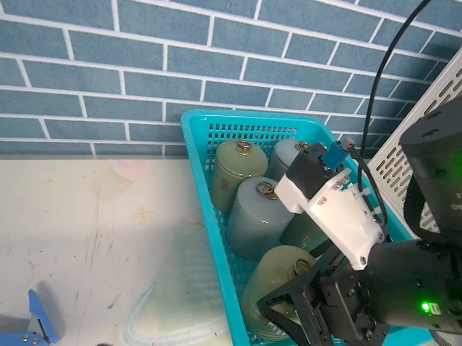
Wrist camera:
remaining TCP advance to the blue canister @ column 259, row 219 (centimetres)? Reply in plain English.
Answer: Along the gripper's pointing direction, the blue canister @ column 259, row 219 lies ahead of the fingertips by 20.2 cm.
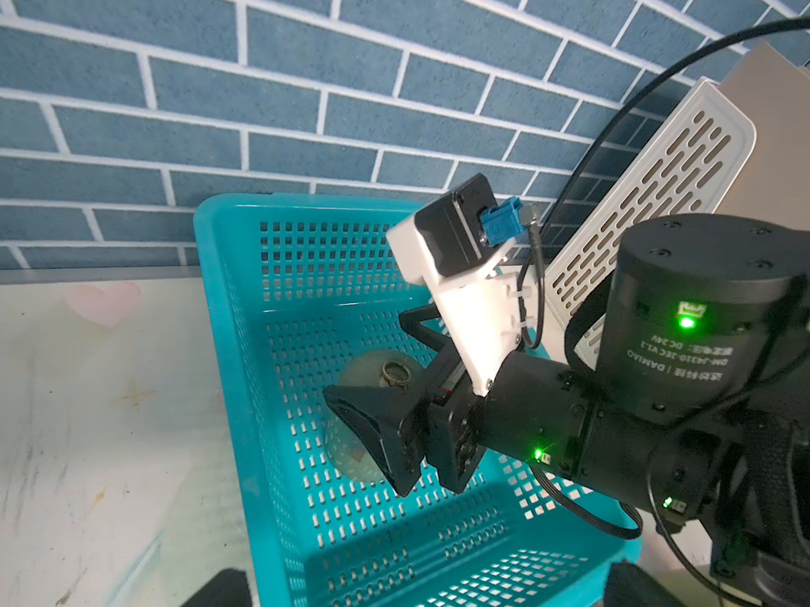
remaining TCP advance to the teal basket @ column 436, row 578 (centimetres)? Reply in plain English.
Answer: Along the gripper's pointing direction, the teal basket @ column 436, row 578 lies ahead of the fingertips by 13.9 cm.
